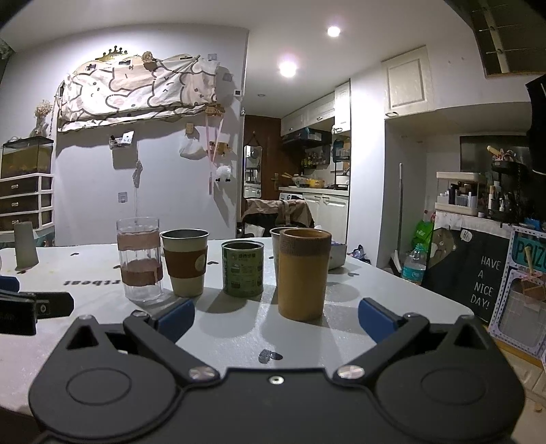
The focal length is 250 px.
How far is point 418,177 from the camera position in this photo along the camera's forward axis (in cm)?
179.8

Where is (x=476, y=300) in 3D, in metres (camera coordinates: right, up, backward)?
(1.133, -0.363, -1.089)

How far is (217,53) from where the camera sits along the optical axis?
116.9 cm

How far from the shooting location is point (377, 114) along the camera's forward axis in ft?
5.388

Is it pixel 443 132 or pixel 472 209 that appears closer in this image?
pixel 472 209

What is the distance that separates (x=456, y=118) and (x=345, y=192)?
46.58 inches

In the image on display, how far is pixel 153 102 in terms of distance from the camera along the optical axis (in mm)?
1076

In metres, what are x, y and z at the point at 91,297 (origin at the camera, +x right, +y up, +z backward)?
(-0.319, -0.103, -0.337)

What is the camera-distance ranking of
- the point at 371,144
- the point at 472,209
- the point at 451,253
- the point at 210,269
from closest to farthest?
the point at 210,269
the point at 472,209
the point at 451,253
the point at 371,144

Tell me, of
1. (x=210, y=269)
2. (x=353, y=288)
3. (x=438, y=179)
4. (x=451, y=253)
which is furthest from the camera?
(x=438, y=179)

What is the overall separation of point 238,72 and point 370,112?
1058 millimetres

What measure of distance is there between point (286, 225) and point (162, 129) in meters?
0.891

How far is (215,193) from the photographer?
1.344 m

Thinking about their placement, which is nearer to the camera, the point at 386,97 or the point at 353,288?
the point at 353,288

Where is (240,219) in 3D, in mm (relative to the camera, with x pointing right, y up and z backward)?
(-220, 100, -1447)

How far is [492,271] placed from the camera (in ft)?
3.278

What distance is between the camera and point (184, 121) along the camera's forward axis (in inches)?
47.14

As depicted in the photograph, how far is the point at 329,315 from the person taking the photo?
350 mm

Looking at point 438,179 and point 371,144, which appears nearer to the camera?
point 438,179

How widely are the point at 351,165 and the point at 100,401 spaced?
2.190m

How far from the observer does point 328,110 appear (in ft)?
7.695

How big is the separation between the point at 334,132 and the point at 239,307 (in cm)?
226.2

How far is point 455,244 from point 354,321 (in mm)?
1329
